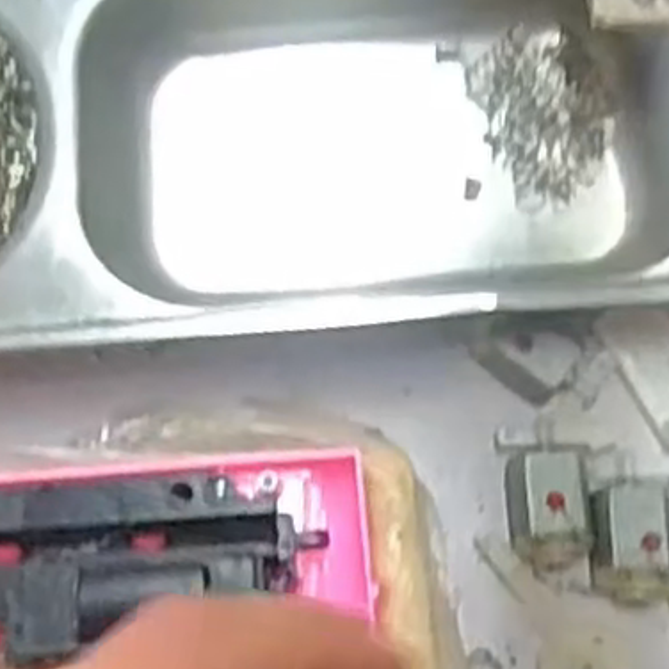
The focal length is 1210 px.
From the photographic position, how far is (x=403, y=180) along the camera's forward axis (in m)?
0.337

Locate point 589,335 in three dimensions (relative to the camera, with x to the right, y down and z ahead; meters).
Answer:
(0.068, 0.000, 0.325)

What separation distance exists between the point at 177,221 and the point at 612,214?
11.8 cm

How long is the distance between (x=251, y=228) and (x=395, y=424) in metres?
0.066

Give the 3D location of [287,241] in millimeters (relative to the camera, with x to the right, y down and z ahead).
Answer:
(-13, -26, 328)

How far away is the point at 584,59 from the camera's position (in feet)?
1.113

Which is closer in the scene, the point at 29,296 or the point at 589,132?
the point at 29,296

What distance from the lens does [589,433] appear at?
1.062 ft

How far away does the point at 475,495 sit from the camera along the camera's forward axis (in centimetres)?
32.2

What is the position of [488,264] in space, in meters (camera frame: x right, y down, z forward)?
(0.042, -0.019, 0.329)

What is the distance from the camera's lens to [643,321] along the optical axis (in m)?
0.325

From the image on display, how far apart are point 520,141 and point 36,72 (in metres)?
0.134

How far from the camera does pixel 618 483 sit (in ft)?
1.025

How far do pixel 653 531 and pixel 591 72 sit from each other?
12.6cm

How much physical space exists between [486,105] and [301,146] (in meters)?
0.054

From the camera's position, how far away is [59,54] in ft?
1.012

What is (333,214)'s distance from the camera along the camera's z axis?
0.332 meters

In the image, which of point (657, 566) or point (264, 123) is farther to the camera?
point (264, 123)

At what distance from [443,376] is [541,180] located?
2.39 inches

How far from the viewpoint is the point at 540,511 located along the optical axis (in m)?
0.306
